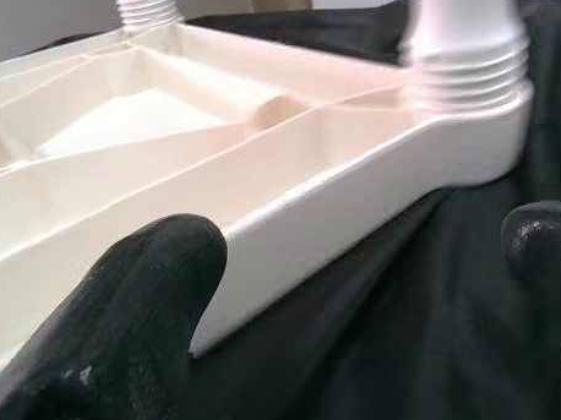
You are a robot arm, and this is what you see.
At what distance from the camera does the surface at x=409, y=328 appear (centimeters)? 14.9 centimeters
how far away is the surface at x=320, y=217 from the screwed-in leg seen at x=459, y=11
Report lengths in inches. 3.5 inches
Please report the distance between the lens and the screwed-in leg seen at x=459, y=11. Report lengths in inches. 6.7 inches
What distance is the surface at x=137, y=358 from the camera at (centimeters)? 6.8 centimeters
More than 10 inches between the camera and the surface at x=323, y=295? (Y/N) N
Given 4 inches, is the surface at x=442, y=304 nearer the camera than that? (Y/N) N
